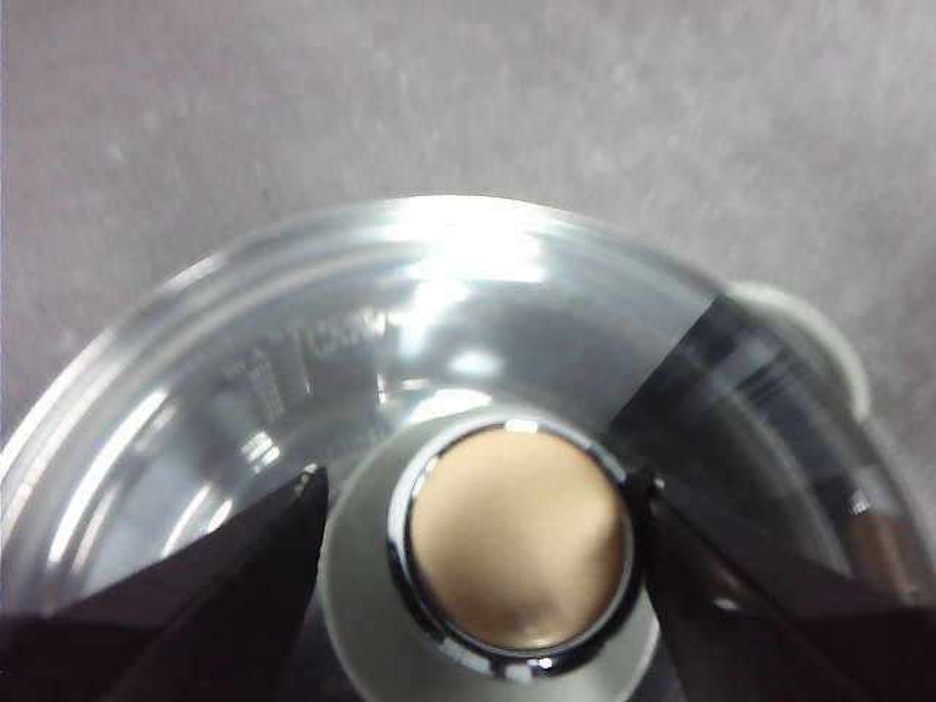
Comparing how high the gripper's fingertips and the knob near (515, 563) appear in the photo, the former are higher.
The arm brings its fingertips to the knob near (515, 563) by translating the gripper 0.3 in right, 0.1 in down and 0.8 in back.
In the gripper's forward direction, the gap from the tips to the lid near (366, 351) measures 3.8 in.
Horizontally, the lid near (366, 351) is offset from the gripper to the left.
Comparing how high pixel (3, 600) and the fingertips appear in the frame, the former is lower.
